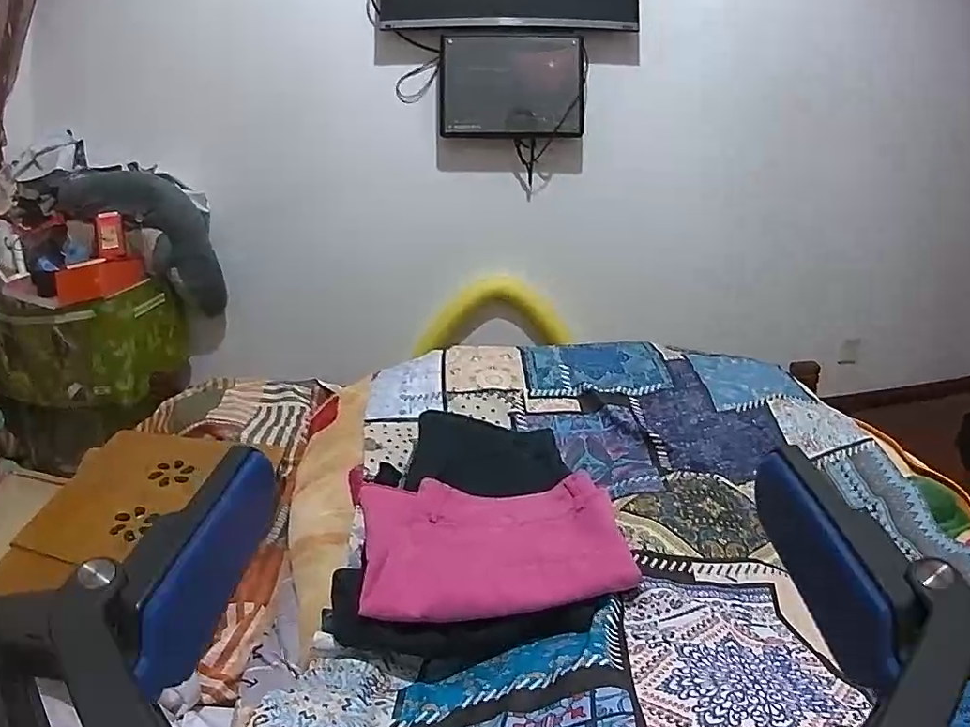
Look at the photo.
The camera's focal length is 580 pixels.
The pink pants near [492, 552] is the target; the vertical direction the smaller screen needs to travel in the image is down.
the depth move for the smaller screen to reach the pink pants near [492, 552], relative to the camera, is closer
